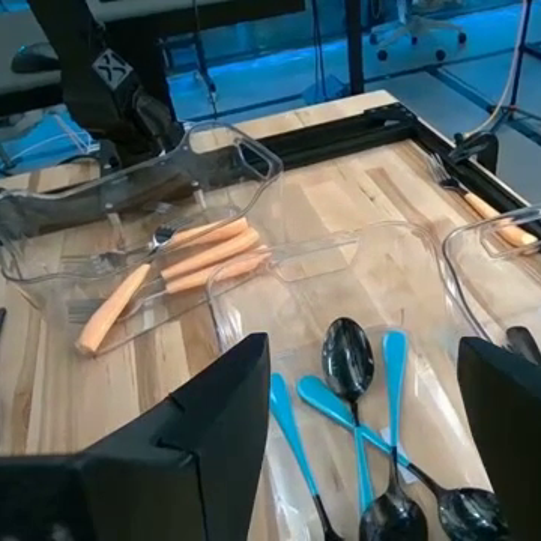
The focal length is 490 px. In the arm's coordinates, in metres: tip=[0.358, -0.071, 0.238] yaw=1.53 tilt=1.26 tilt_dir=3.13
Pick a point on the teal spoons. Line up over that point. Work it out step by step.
Teal spoons: pixel (344, 418)
Where the gripper would land: below the picture
Gap right in the picture ≈ -0.021 m
Gap up in the picture ≈ 0.143 m
Picture right, in the arm's axes = (cos(yaw), sin(yaw)) = (cos(1.53), sin(1.53)) = (0.041, 0.999)
Picture up, in the arm's axes = (-sin(yaw), cos(yaw)) = (-0.999, 0.041)
Move = gap right × picture right + gap up × picture up = -0.021 × (0.041, 0.999) + 0.143 × (-0.999, 0.041) = (-0.144, -0.015) m
Target = tip + move = (0.358, -0.071) + (-0.144, -0.015) = (0.214, -0.086) m
Length of the move = √((-0.144)² + (-0.015)²) = 0.145 m
Lined up to begin with (within 0.02 m)? 0.145 ≥ 0.02, so no
